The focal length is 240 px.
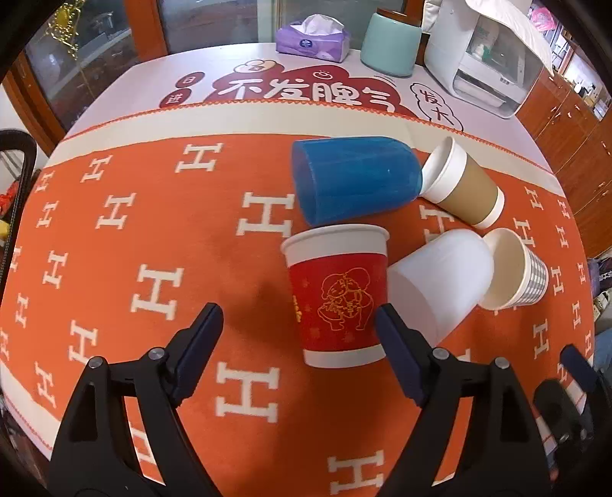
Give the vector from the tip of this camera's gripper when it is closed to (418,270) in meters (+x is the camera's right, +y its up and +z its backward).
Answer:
(0.074, 0.017, -0.004)

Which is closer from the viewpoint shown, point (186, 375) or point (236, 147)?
point (186, 375)

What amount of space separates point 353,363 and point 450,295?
0.074 metres

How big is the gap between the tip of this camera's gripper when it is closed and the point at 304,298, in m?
0.004

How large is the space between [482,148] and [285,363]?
1.375 feet

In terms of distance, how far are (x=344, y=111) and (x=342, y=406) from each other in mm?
329

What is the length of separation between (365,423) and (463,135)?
411 mm

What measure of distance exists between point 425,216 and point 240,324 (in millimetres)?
199

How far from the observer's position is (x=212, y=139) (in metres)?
0.242

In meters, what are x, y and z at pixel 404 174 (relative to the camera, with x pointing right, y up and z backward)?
(0.084, 0.055, -0.172)

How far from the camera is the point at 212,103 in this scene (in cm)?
27.6

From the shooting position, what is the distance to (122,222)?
193 millimetres

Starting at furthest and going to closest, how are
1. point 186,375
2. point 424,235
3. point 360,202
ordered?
point 424,235
point 360,202
point 186,375

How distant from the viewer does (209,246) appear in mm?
189

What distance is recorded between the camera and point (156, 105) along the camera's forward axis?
28.2 centimetres

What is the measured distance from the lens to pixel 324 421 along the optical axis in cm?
13.6

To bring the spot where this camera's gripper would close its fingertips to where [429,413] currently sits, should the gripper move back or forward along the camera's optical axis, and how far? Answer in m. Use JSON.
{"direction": "back", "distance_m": 0.085}

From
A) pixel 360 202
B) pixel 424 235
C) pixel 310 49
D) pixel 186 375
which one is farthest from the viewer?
pixel 310 49

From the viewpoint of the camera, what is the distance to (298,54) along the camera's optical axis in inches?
14.10

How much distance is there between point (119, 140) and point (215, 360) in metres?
0.329

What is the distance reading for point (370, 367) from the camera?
15.5 centimetres

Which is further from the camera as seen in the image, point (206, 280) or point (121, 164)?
point (121, 164)

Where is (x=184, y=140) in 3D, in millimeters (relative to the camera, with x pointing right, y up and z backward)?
(-141, 123, -243)

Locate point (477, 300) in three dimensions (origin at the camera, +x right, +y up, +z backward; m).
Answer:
(0.139, -0.047, -0.143)

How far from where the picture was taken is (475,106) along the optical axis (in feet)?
1.181

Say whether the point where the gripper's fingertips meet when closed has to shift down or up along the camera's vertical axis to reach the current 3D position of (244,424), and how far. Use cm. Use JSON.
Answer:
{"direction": "down", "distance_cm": 10.1}

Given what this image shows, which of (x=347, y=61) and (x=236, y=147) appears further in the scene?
(x=347, y=61)
